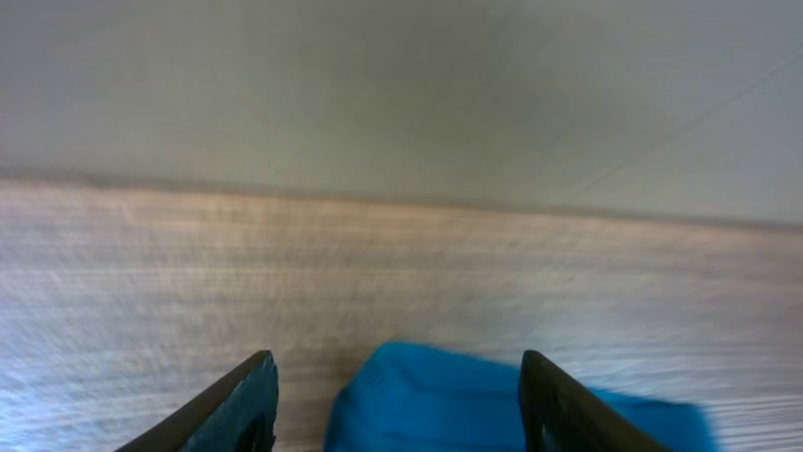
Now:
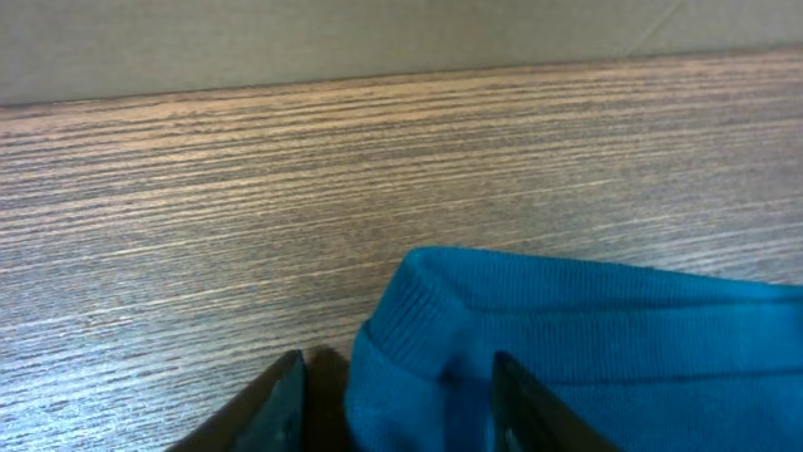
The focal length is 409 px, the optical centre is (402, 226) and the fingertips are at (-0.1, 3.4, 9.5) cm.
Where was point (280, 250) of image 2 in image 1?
[283, 325]
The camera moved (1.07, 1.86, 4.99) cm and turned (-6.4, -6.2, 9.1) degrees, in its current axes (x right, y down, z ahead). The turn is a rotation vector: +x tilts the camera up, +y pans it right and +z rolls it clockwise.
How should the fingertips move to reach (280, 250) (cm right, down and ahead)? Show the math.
Same point in image 1: (283, 325)
Lens distortion: small
With the camera's turn undone = (283, 325) rotated by (6.4, 6.2, -9.1) degrees = (344, 289)
Parallax in x = 344 - 280 = 64 px
Pixels from centre = 344 - 402 = -58 px
Depth = (focal length * move right - pixels from centre * move ahead) / parallax = (409 * 1.07 - (-58) * 4.99) / 64 = (437.63 - (-289.42)) / 64 = 727.05 / 64 = 11.4 cm
Right of the camera = (x - centre x) * depth / focal length = (280 - 402) * 11.4 / 409 = -3.4 cm
Down from the camera = (y - centre y) * depth / focal length = (250 - 226) * 11.4 / 409 = 0.7 cm
Offset = (right, down, depth) - fingertips = (-3.4, 0.7, 11.4) - (-0.1, 3.4, 9.5) = (-3.3, -2.7, 1.9) cm
Between the fingers? no
